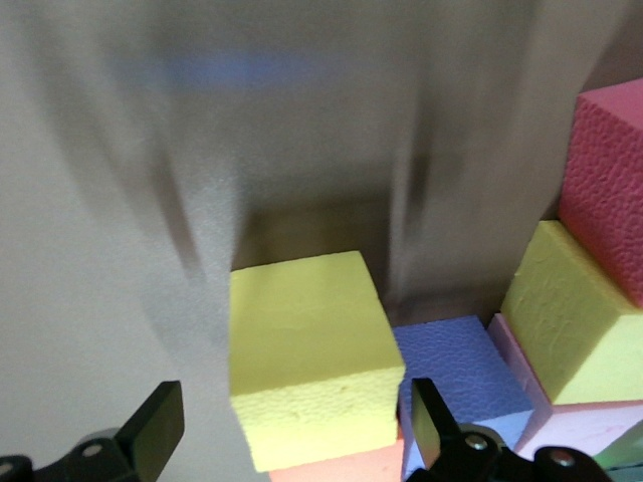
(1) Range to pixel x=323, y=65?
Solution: Approx. 4.9 inches
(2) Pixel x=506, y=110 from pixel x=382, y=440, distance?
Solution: Approx. 5.4 inches
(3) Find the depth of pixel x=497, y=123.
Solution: Approx. 5.9 inches
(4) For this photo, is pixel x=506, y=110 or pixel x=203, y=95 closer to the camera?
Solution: Pixel x=203, y=95
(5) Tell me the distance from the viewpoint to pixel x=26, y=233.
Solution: Approx. 5.5 inches
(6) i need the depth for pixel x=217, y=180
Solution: Approx. 5.6 inches
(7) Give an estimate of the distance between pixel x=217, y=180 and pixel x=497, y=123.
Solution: Approx. 4.3 inches
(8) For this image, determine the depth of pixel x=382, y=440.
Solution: Approx. 6.1 inches
